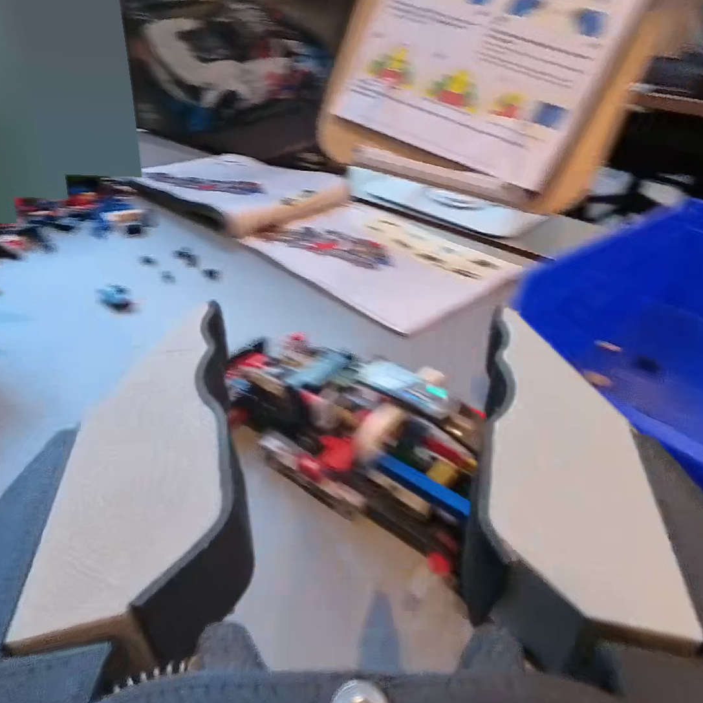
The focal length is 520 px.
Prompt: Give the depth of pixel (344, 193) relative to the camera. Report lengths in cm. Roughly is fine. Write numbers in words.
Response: Sixty-eight centimetres

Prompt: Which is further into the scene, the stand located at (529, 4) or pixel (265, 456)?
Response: The stand located at (529, 4)

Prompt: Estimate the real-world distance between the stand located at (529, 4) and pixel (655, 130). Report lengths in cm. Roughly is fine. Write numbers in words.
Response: One hundred thirty-eight centimetres

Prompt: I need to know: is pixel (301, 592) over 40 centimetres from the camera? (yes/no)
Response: No

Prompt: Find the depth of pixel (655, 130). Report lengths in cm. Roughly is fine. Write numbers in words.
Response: One hundred sixty-six centimetres

